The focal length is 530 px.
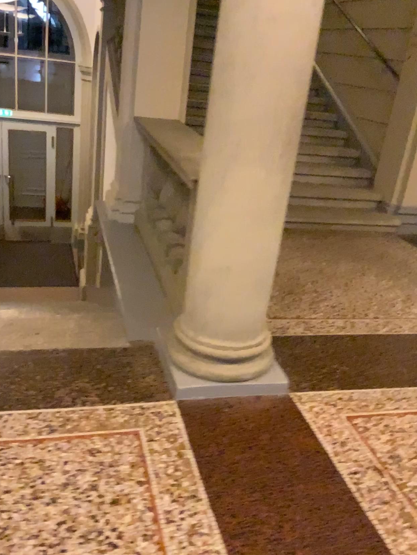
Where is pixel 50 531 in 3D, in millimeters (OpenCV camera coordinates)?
(-474, 767, 1634)

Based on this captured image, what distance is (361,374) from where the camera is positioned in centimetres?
269

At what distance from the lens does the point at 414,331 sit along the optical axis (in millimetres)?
3229

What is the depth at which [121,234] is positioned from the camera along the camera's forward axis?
420 centimetres

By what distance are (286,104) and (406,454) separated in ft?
4.77

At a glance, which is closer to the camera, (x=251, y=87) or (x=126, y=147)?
(x=251, y=87)

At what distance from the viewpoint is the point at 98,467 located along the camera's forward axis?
1893 millimetres

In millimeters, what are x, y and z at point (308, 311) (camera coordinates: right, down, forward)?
(614, 211, 3283)

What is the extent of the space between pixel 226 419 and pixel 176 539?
633 mm

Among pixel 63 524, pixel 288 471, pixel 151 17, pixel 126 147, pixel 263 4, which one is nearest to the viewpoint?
pixel 63 524

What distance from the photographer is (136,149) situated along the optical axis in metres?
4.40

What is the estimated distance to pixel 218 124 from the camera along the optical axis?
207 cm

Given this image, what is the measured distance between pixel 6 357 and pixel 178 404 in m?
0.84

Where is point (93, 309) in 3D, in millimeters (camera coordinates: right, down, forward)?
(-656, 183, 3053)

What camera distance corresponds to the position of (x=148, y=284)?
11.0 feet

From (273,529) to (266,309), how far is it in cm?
152

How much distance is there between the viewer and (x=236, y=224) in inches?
84.8

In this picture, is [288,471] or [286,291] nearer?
[288,471]

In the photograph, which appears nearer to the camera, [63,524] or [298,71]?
[63,524]

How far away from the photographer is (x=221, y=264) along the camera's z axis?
2.23 metres

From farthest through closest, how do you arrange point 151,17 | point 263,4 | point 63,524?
point 151,17 > point 263,4 > point 63,524

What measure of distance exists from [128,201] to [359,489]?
3.21 m

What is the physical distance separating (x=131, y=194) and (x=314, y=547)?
3356 millimetres
